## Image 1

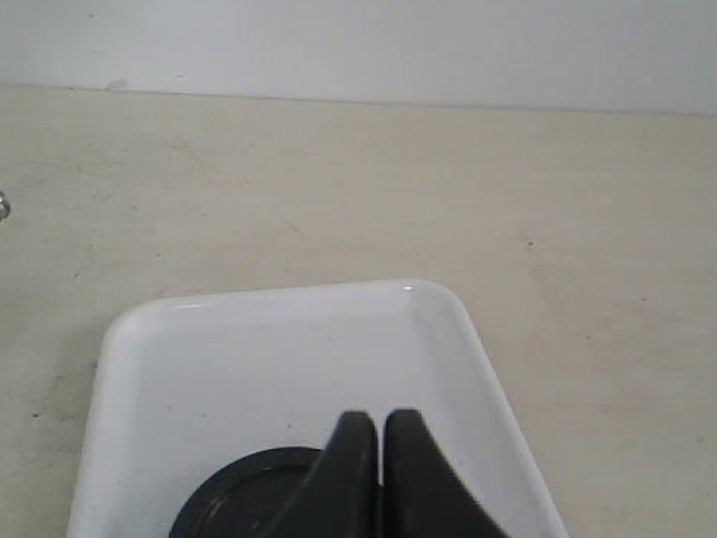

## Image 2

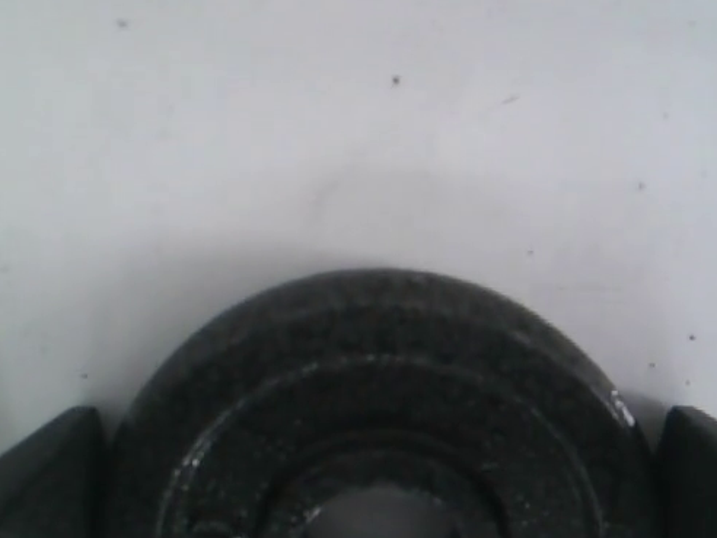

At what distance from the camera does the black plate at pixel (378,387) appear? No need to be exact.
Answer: 10 cm from the camera.
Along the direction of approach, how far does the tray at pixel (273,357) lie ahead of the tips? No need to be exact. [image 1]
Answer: That'd be 24 cm.
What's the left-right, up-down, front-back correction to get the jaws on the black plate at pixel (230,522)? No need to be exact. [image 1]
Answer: Estimate: 6 cm left, 13 cm down and 13 cm forward.
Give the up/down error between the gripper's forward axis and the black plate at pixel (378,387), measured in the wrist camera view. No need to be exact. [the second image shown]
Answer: Target offset 2 cm up.
